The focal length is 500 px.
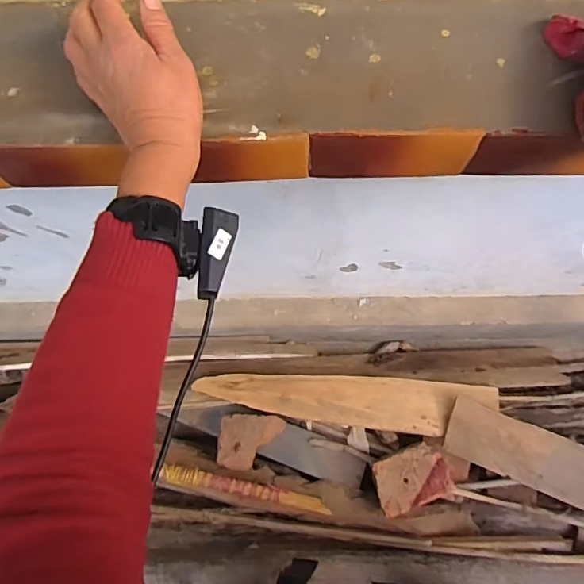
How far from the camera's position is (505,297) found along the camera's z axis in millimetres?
1092

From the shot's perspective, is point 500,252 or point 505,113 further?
point 500,252

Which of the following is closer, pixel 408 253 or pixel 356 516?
pixel 408 253

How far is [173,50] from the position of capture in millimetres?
385

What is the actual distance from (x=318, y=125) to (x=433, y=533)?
95.9 cm

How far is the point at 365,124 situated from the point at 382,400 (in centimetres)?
82.6

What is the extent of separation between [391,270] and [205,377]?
50.5 centimetres

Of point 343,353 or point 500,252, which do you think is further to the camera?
point 343,353

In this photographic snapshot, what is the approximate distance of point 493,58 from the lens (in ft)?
1.457

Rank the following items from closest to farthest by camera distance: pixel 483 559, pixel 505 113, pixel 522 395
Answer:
1. pixel 505 113
2. pixel 483 559
3. pixel 522 395

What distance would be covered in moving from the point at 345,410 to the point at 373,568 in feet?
1.063

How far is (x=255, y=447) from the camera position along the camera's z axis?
1137 millimetres

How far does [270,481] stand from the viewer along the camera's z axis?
3.670 ft

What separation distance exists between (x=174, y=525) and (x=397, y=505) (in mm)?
508

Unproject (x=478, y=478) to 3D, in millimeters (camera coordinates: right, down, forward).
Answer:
(415, 417, 1119)

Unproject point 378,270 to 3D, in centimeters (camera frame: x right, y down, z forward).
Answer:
(16.6, -4.2, 95.5)

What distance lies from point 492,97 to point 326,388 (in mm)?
831

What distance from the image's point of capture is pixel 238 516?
114.2 centimetres

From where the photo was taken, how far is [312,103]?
0.436 metres

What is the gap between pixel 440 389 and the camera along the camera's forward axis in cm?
114.1

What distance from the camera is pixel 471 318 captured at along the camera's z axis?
112.2 cm

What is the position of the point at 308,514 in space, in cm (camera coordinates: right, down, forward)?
(3.6, 48.6, 109.5)

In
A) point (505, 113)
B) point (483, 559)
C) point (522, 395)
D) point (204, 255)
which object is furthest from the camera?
point (522, 395)
